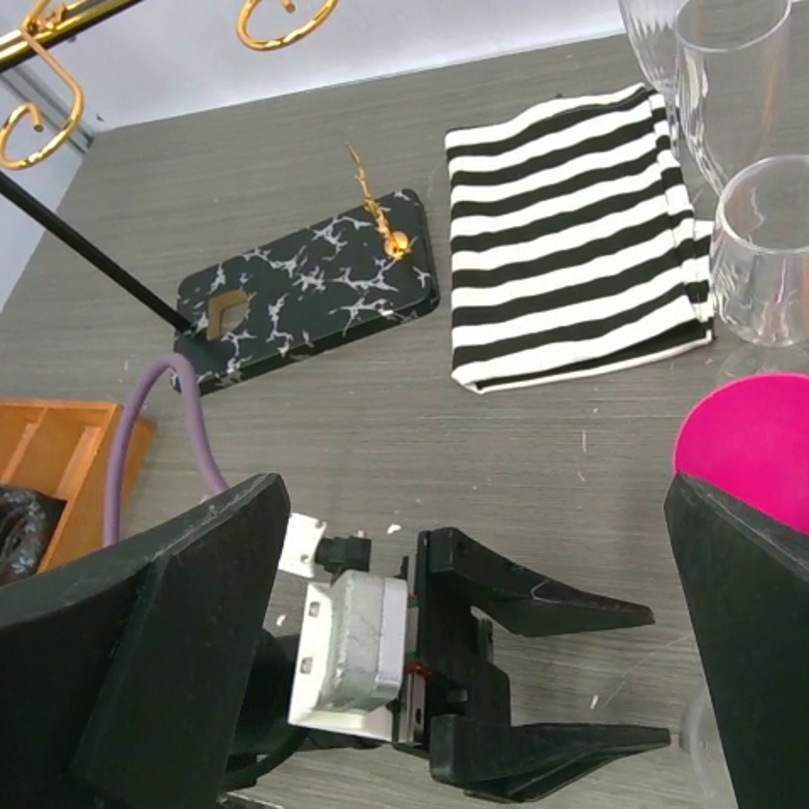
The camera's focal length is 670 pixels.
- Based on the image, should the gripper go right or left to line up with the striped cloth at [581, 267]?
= right
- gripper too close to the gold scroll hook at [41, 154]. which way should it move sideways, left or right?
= right
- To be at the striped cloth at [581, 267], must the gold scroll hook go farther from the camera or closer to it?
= farther
